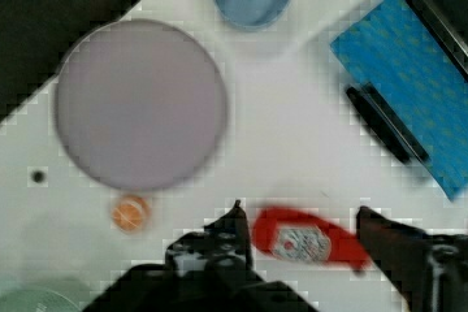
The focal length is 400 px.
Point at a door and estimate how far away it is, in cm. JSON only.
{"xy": [425, 98], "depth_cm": 52.4}
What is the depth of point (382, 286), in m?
0.56
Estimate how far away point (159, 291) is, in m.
0.10
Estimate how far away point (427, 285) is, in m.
0.12
